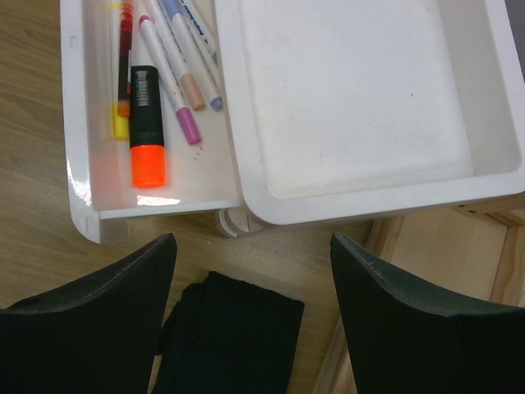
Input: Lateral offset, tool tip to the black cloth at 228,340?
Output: left: 35 mm
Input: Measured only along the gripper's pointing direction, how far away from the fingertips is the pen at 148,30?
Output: 212 mm
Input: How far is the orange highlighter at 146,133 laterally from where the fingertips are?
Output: left: 89 mm
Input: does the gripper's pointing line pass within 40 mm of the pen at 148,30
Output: no
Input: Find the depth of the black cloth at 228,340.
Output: 365 mm
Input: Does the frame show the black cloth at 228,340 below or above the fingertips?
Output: below
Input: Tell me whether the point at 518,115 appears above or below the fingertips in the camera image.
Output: above
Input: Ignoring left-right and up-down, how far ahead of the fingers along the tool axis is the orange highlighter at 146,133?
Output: 129 mm
